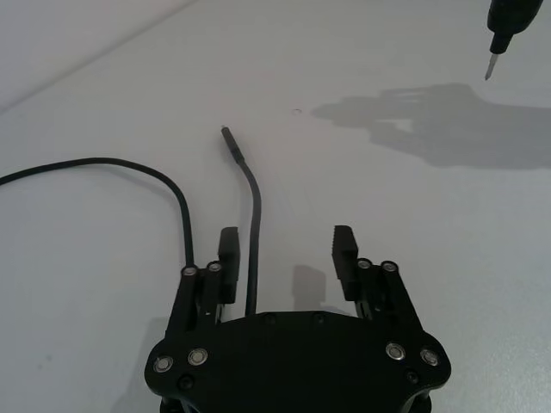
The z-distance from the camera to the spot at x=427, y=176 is 230 millimetres.
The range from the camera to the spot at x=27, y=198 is 247 millimetres.
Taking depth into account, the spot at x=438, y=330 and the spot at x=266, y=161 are 156 millimetres apart.
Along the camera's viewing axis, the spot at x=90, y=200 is 244 millimetres out.
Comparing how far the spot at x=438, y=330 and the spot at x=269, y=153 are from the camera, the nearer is the spot at x=438, y=330.
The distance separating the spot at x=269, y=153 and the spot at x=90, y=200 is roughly 135 millimetres.
